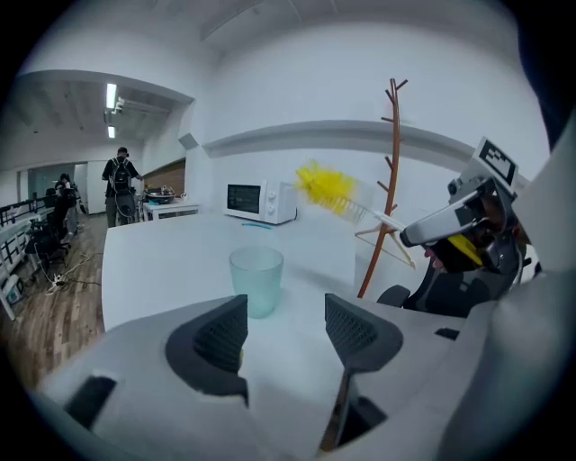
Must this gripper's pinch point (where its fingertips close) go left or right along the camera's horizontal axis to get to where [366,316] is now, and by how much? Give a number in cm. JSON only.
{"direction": "right", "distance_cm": 3.2}

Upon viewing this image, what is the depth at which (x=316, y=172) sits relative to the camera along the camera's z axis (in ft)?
0.60

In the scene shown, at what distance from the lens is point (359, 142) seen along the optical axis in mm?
823

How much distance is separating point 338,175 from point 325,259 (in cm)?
29.6

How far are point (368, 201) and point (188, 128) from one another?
2.15 metres

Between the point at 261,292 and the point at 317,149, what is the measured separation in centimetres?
111.2

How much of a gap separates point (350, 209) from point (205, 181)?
6.440 ft

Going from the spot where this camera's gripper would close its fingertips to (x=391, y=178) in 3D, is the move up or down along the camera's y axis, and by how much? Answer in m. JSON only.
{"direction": "up", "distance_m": 0.314}

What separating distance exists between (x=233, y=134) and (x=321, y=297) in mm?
1548

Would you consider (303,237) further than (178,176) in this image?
No

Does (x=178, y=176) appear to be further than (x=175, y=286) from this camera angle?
Yes

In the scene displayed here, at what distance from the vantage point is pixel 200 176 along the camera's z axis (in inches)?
60.24

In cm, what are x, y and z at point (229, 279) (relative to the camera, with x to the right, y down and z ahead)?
(-12.7, 10.7, 27.1)

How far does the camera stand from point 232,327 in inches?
2.70

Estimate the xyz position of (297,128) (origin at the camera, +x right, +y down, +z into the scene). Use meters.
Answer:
(0.071, -0.822, 0.944)

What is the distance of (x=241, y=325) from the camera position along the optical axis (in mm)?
79

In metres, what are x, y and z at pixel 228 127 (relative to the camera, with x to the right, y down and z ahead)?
(-0.640, -1.090, 1.167)

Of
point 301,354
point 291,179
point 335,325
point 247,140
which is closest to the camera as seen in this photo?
point 335,325

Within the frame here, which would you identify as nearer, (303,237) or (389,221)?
(389,221)

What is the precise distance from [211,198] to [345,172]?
5.309ft

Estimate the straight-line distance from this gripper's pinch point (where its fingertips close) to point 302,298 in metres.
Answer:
0.15

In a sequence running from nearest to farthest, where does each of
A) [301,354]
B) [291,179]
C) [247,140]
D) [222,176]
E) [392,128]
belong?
[301,354] → [392,128] → [291,179] → [247,140] → [222,176]

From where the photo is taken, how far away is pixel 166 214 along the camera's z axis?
1159mm

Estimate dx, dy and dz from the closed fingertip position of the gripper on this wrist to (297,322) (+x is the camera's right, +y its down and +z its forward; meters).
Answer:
(0.006, 0.090, 0.076)

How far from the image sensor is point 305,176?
190mm

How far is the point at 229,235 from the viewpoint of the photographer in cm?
53.7

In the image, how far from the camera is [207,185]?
1.63 m
